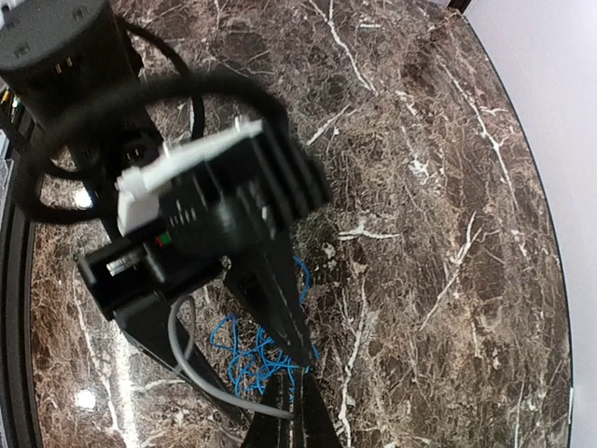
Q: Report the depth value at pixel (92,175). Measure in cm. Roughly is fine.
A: About 15 cm
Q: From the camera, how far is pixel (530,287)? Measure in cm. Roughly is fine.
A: About 35 cm
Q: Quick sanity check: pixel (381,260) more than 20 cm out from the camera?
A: Yep
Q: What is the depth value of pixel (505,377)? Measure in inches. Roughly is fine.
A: About 12 in
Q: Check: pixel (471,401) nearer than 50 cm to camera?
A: Yep
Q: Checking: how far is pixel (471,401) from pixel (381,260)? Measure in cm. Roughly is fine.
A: About 21 cm
